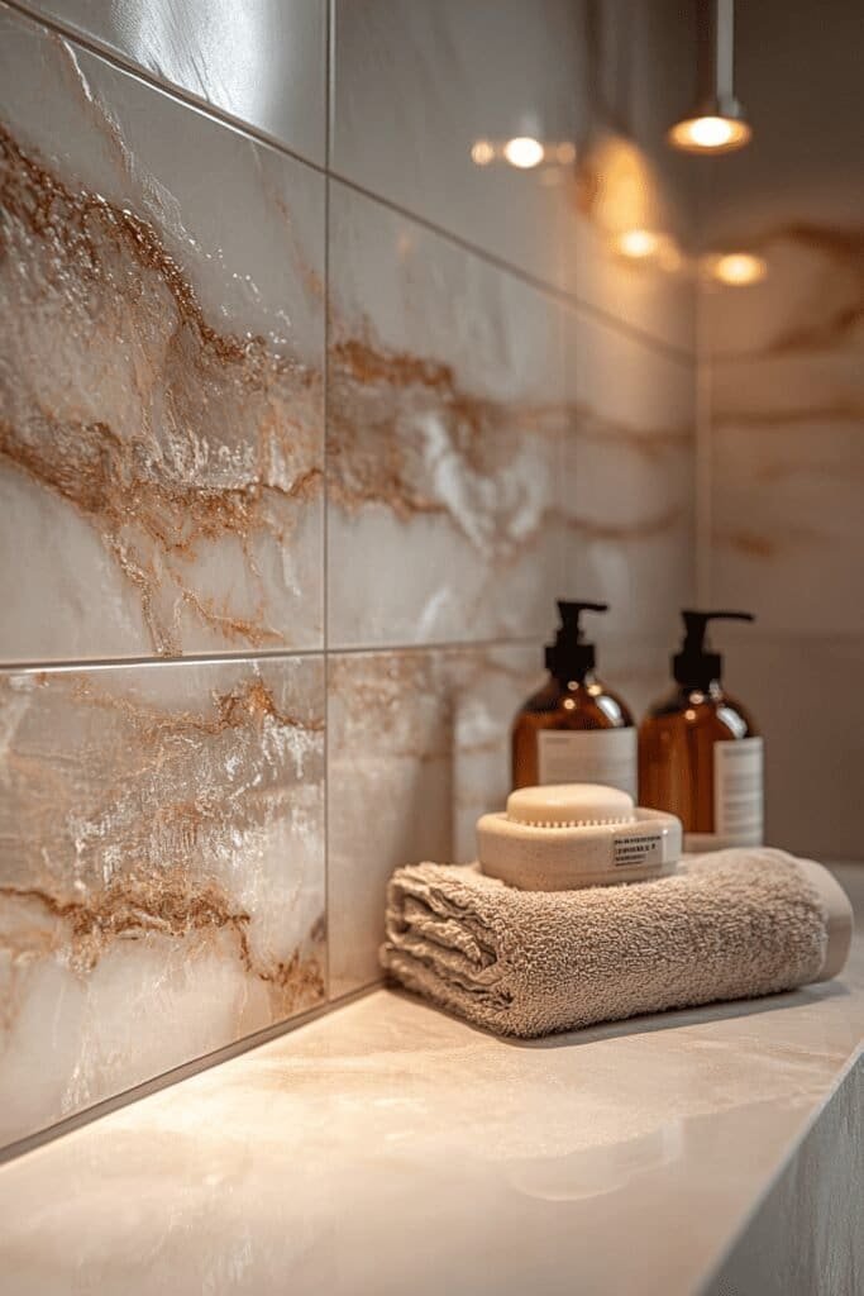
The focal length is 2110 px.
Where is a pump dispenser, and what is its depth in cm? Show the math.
Pixel: (703, 749)
Endpoints: (688, 609), (711, 848)
Apparent span = √((711 − 688)² + (848 − 609)²) = 240 px
True span ≈ 16.9 cm
Depth = focal length × true span ÷ apparent span = 2110 × 16.9 ÷ 240 = 148.6 cm
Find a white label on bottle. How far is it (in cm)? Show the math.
Pixel: (735, 797)
Endpoints: (721, 849), (748, 738)
Apparent span = √((748 − 721)² + (849 − 738)²) = 114 px
True span ≈ 8.0 cm
Depth = focal length × true span ÷ apparent span = 2110 × 8.0 ÷ 114 = 148.1 cm
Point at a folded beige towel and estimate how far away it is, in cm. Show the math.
Pixel: (614, 938)
Endpoints: (381, 954), (851, 923)
Apparent span = √((851 − 381)² + (954 − 923)²) = 471 px
True span ≈ 28.1 cm
Depth = focal length × true span ÷ apparent span = 2110 × 28.1 ÷ 471 = 125.9 cm
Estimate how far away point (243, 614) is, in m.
1.228
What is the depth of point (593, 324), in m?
1.633
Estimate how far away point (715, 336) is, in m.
1.841
